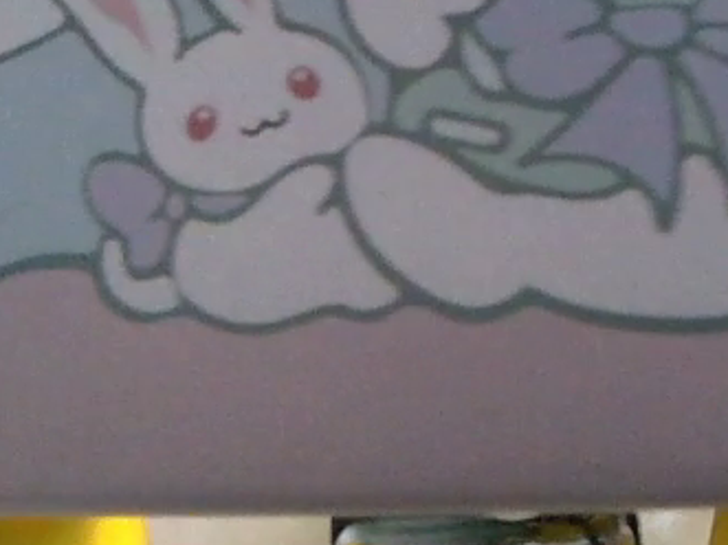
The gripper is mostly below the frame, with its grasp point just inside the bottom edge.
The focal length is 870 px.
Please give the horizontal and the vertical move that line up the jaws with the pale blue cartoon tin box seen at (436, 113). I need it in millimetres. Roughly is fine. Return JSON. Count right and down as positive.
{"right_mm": 0, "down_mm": -55}
